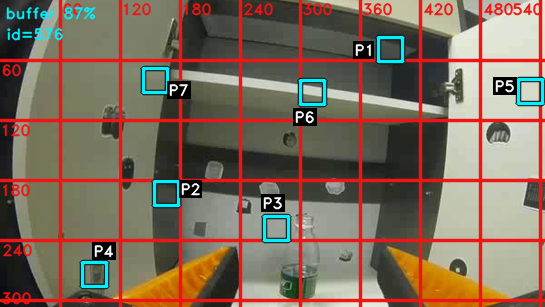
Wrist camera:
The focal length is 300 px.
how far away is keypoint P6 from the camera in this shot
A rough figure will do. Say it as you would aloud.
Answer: forty-three centimetres
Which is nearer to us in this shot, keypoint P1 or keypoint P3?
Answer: keypoint P1
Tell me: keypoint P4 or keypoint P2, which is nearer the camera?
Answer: keypoint P4
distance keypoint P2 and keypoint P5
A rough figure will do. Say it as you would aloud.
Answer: sixty-two centimetres
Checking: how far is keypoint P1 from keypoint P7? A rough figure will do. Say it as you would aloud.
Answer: forty-seven centimetres
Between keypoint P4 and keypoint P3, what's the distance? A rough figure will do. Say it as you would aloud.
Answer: fifty centimetres
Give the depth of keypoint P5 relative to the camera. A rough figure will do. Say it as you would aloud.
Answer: twenty-five centimetres
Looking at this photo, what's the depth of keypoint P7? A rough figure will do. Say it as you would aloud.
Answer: thirty-six centimetres
